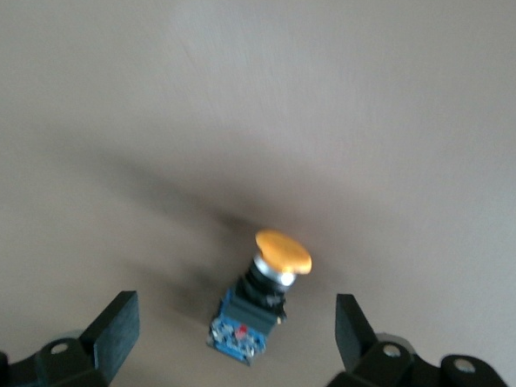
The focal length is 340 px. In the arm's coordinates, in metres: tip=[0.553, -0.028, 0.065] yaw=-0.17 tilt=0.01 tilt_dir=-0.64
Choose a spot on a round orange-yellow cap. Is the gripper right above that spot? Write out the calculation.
Round orange-yellow cap: at (278, 267)
Going straight down, the gripper lands at: (244, 254)
Offset right in the picture ≈ 0.021 m
Offset up in the picture ≈ 0.002 m
Picture right, in the arm's axes = (cos(yaw), sin(yaw)) = (cos(-0.17), sin(-0.17)) = (0.986, -0.169)
Picture up, in the arm's axes = (-sin(yaw), cos(yaw)) = (0.169, 0.986)
Move = offset right × picture right + offset up × picture up = 0.021 × (0.986, -0.169) + 0.002 × (0.169, 0.986) = (0.021, -0.002) m
New position = tip + move = (0.553, -0.028) + (0.021, -0.002) = (0.574, -0.030) m
Distance to move = √(0.021² + (-0.002)²) = 0.021 m
Lined up (within 0.02 m)? 0.021 ≥ 0.02, so no
